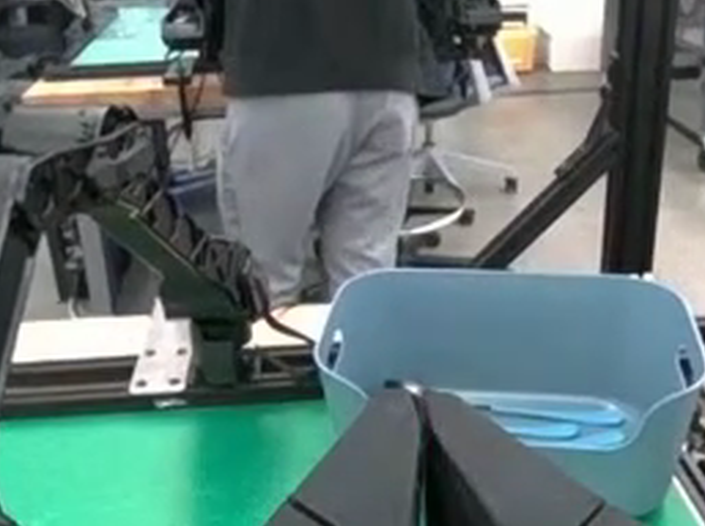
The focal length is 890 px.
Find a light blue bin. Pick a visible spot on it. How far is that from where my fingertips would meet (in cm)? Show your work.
Where the fingertips would meet: pixel (415, 432), depth ~ 11.0 cm
Light blue bin: pixel (571, 352), depth ~ 74.9 cm
Ahead = object depth - fingertip depth = 74.9 - 11.0 = 63.9 cm
Right of the fingertips ~ 19.1 cm
Down from the fingertips ~ 4.4 cm
Total distance = sqrt(ahead**2 + right**2 + down**2) = sqrt(63.9**2 + 19.1**2 + 4.4**2) = 66.8 cm
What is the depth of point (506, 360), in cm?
76.4
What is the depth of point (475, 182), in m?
3.489
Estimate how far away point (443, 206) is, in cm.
323.8
